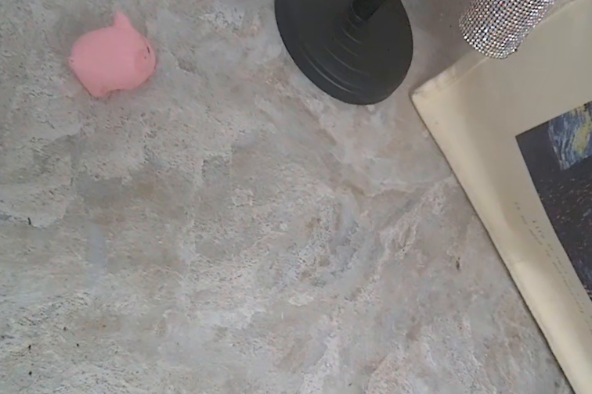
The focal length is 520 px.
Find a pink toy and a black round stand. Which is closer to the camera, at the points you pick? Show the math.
Pink toy: pixel (113, 62), depth ≈ 27.5 cm
Black round stand: pixel (352, 55), depth ≈ 36.7 cm
Compare the depths: 27.5 < 36.7
Closer: pink toy
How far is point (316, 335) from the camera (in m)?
0.316
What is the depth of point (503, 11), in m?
0.290
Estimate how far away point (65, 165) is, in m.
0.272
